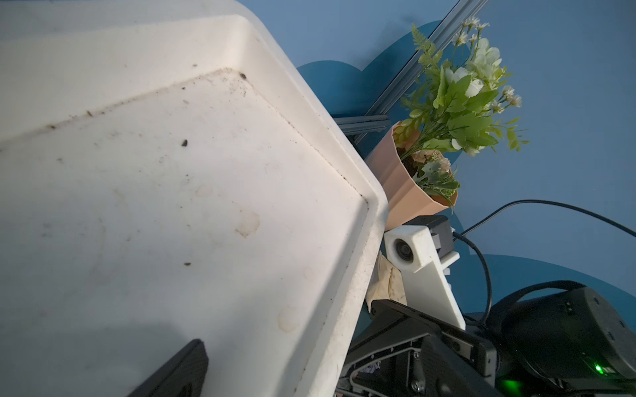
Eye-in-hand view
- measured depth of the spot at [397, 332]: 16.1 cm.
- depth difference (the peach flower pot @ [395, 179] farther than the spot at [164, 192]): 29.6 cm.
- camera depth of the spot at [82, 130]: 10.6 cm.
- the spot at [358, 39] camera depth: 38.8 cm.
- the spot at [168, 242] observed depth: 10.9 cm.
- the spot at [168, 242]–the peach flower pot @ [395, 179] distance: 38.3 cm.
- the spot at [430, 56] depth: 37.1 cm.
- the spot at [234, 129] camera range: 15.4 cm.
